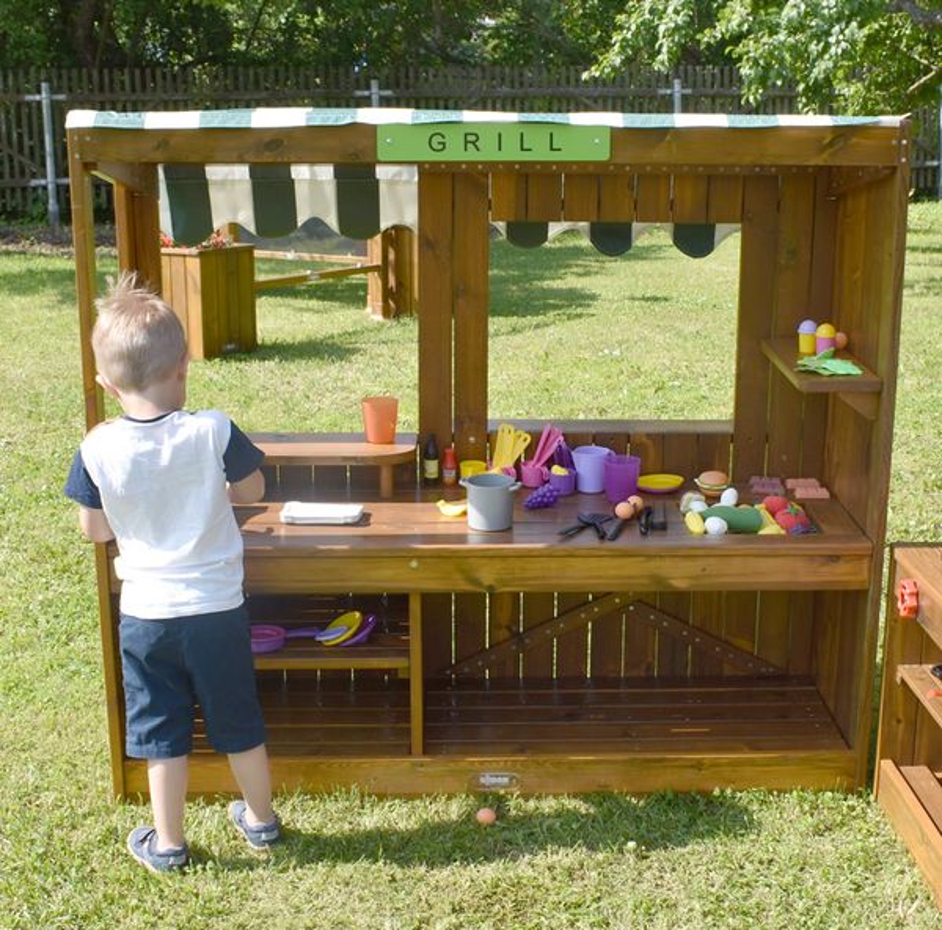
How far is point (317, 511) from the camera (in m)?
4.379
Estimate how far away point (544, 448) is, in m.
4.895
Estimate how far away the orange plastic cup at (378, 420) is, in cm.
475.0
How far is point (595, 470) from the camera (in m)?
4.793
